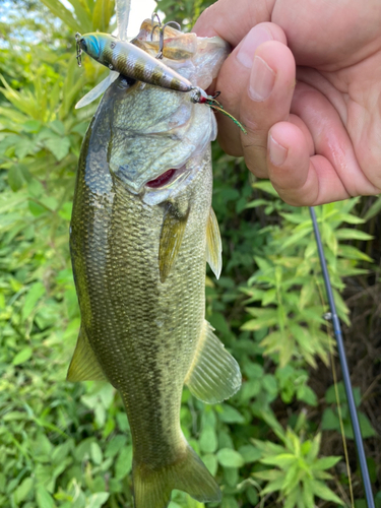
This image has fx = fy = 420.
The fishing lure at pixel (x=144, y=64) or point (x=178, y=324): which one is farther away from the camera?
point (x=178, y=324)
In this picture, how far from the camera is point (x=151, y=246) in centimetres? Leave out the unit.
22.9
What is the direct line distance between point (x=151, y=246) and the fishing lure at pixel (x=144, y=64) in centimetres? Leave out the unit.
9.0
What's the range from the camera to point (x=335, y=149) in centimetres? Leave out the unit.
27.9
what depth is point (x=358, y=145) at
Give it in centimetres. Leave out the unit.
27.0
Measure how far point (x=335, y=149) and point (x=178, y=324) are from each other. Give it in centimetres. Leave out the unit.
15.3
